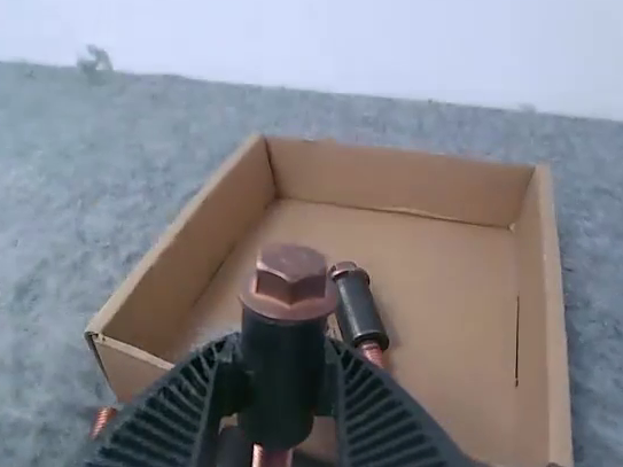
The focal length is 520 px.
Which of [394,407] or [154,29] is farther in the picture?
[154,29]

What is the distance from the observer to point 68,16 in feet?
1.618

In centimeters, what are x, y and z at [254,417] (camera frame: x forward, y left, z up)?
(11.6, 1.3, -4.1)

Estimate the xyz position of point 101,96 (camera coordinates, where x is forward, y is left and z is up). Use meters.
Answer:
(0.463, 0.187, 0.121)

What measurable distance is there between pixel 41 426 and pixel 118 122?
27.8cm

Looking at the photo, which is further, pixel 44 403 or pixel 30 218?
pixel 30 218

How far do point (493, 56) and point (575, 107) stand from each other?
2.92 inches

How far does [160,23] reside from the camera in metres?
0.468

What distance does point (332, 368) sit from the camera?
0.370ft

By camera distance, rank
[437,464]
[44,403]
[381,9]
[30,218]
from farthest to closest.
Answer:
[381,9] → [30,218] → [44,403] → [437,464]

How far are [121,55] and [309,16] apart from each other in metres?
0.198

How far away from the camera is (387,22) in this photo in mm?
406

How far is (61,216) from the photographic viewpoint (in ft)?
1.058

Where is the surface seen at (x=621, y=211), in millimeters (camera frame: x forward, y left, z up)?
(304, -181, 13)

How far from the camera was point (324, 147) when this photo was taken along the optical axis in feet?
0.994

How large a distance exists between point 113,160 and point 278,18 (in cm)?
17.9

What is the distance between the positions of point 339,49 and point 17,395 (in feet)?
1.117

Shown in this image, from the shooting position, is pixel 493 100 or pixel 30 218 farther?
pixel 493 100

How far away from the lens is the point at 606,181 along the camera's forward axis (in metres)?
0.326

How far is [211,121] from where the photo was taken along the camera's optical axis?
416 mm

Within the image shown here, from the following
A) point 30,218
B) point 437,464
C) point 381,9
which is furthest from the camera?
point 381,9

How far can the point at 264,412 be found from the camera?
0.377 ft

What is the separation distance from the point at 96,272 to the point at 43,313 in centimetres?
3.5
